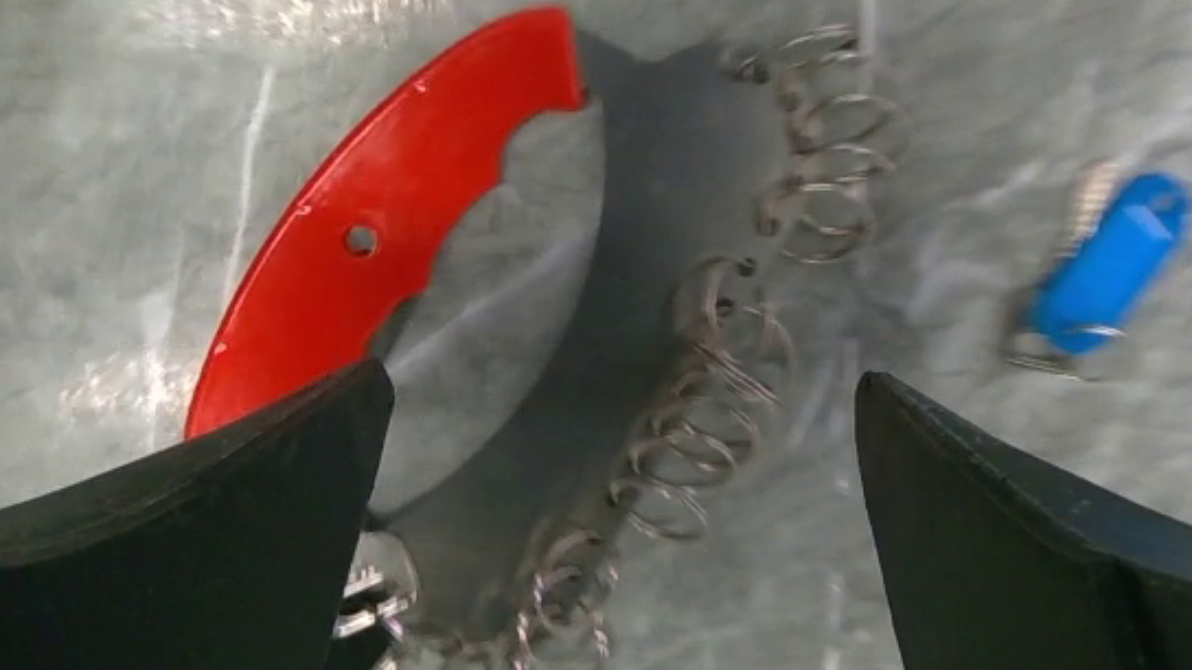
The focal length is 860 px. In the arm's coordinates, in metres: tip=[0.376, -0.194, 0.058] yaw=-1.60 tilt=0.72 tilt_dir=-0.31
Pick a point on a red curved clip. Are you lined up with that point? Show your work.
Red curved clip: pixel (351, 248)
Spot straight below the gripper: (585, 329)
Error right in the image: about -0.047 m
Error up in the image: about 0.021 m
Image right, in the arm's axes = (cos(yaw), sin(yaw)) = (cos(-1.60), sin(-1.60)) = (-0.029, -1.000)
Image up, in the arm's axes = (-sin(yaw), cos(yaw)) = (1.000, -0.029)
Move = error right * image right + error up * image up = -0.047 * (-0.029, -1.000) + 0.021 * (1.000, -0.029) = (0.022, 0.046) m
New position = tip + move = (0.376, -0.194) + (0.022, 0.046) = (0.398, -0.148) m
Distance to move = sqrt(0.022^2 + 0.046^2) = 0.051 m
Lined up (within 0.02 m)? 0.051 >= 0.02, so no
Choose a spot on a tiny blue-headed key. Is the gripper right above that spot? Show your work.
Tiny blue-headed key: pixel (1090, 296)
Spot straight below the gripper: (585, 329)
Error right in the image: about 0.118 m
Error up in the image: about 0.004 m
Image right, in the arm's axes = (cos(yaw), sin(yaw)) = (cos(-1.60), sin(-1.60)) = (-0.029, -1.000)
Image up, in the arm's axes = (-sin(yaw), cos(yaw)) = (1.000, -0.029)
Move = error right * image right + error up * image up = 0.118 * (-0.029, -1.000) + 0.004 * (1.000, -0.029) = (0.001, -0.118) m
New position = tip + move = (0.376, -0.194) + (0.001, -0.118) = (0.377, -0.312) m
Distance to move = sqrt(0.001^2 + (-0.118)^2) = 0.118 m
Lined up (within 0.02 m)? 0.118 >= 0.02, so no
